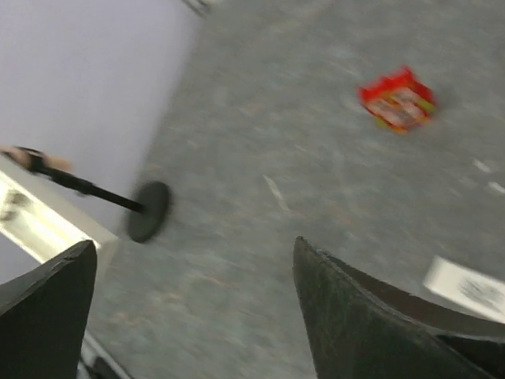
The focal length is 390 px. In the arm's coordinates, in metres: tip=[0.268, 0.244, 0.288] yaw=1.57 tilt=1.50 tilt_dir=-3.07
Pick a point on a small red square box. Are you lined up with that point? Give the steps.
Small red square box: at (396, 97)
Spot straight below the gripper: (440, 357)
Gap right in the image ≈ 0.050 m (measured parallel to the ground, though from here the point appears left of the landing spot)
Gap up in the image ≈ 0.214 m
Image right, in the arm's axes = (cos(yaw), sin(yaw)) = (cos(1.57), sin(1.57)) = (0.001, 1.000)
Image up, in the arm's axes = (-sin(yaw), cos(yaw)) = (-1.000, 0.001)
Move = gap right × image right + gap up × image up = 0.050 × (0.001, 1.000) + 0.214 × (-1.000, 0.001) = (-0.214, 0.050) m
Goal = tip + move = (0.268, 0.244) + (-0.214, 0.050) = (0.054, 0.294) m
Distance to move = √((-0.214)² + 0.050²) = 0.220 m
Lined up (within 0.02 m)? 0.220 ≥ 0.02, so no
